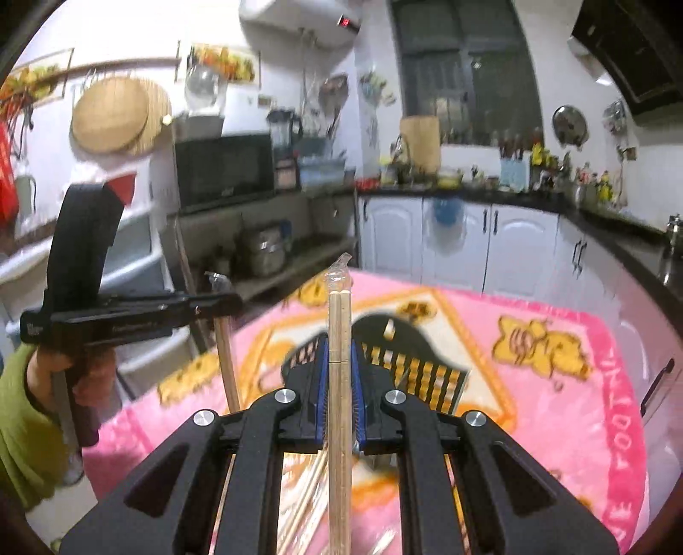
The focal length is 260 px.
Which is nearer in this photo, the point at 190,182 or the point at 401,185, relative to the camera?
the point at 190,182

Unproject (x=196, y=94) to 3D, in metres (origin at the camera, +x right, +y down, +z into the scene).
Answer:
(-0.715, -0.934, 0.912)

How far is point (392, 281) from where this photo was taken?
703 millimetres

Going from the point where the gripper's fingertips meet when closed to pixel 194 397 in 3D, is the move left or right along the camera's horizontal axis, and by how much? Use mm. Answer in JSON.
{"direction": "left", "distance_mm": 239}

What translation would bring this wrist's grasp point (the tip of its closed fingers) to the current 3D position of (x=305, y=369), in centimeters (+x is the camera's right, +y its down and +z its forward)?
(-1.4, -0.2, -3.2)

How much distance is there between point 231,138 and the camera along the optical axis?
2.629 feet

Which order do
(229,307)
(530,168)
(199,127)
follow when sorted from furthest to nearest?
1. (530,168)
2. (199,127)
3. (229,307)

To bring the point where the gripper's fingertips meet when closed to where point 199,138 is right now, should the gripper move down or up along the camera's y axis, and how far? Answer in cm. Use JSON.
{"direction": "up", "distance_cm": 53.5}

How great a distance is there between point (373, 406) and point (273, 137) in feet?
4.402

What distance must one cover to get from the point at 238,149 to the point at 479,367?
0.993 meters

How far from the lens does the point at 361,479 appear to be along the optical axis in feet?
0.752

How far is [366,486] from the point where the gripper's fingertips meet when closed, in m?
0.211

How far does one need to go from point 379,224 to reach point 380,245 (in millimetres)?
145

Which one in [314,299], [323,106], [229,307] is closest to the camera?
[229,307]

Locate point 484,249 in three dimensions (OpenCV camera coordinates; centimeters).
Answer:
(83.4, -17.7, 133.0)

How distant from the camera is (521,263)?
4.014ft

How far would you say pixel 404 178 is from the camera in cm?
162.5

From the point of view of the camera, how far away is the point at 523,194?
1.251m

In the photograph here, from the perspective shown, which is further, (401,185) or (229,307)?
(401,185)

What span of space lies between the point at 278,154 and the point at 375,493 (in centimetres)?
129.0

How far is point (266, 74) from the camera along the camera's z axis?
1233 mm

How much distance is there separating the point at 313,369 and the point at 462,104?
2278 millimetres

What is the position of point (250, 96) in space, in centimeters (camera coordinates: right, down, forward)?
(-52.6, -109.6, 121.2)

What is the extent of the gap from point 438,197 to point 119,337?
153.2cm

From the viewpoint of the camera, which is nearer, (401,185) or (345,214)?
(401,185)

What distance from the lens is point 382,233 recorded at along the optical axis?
5.465 feet

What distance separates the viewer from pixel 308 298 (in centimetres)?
65.5
